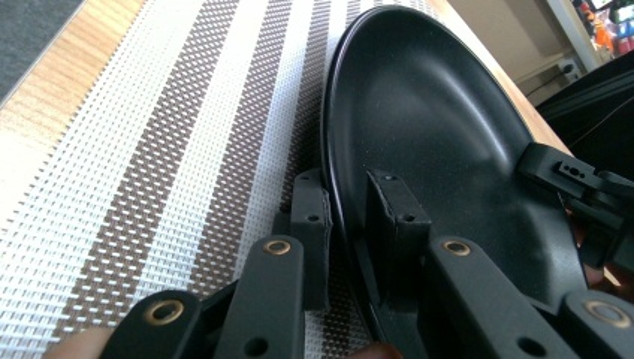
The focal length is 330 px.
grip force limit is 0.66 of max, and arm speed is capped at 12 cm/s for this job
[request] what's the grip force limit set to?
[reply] 0.66 of max
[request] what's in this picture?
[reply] a black plate tipped up on its edge and held by a dark gripper, over a striped woven placemat on a wooden surface.
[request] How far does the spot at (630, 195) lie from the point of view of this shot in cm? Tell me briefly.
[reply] Close to 18.9 centimetres.
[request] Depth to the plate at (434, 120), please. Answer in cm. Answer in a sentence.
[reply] I'd say 20.0 centimetres.
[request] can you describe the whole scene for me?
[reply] a shiny black plate is tilted up on its side with the jaws of a black gripper around its rim, and another dark gripper seems to be touching it on the right. below is a woven mat with white and brown stripes on a light wooden tabletop. there's some blurry colourful stuff in the top right corner.
